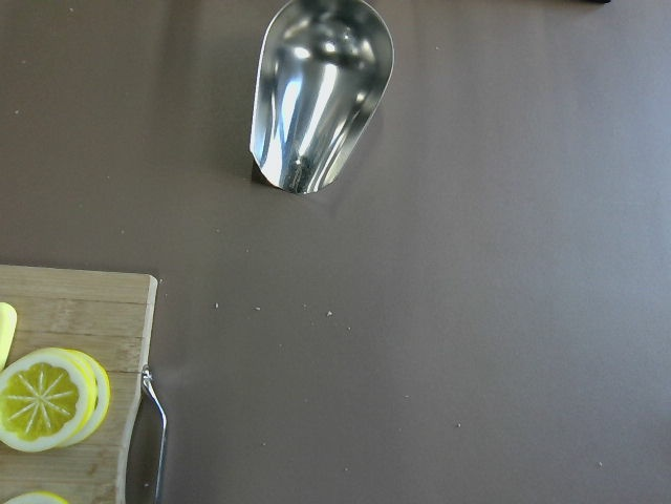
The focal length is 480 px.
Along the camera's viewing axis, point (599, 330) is 377 millimetres out.
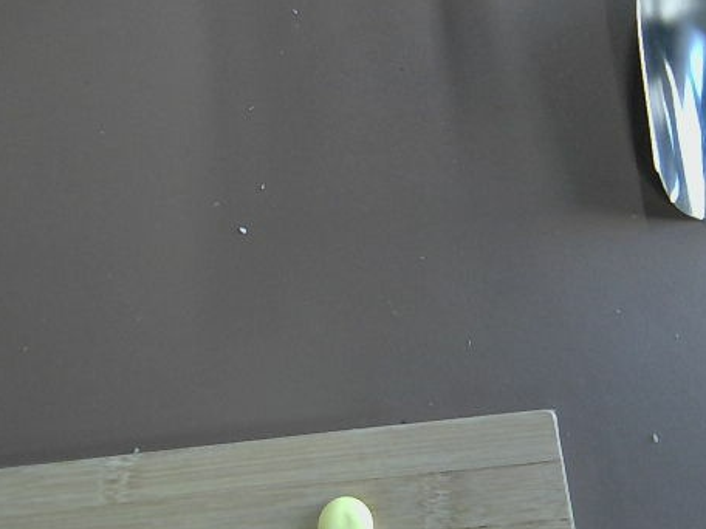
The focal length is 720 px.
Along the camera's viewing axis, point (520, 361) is 321 millimetres out.
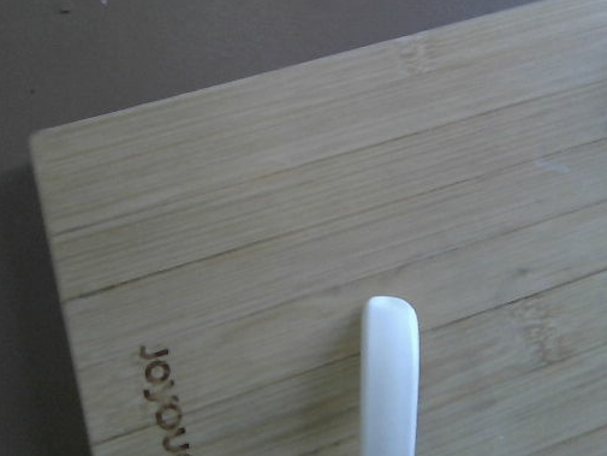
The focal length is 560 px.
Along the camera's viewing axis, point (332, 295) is 179 millimetres out.
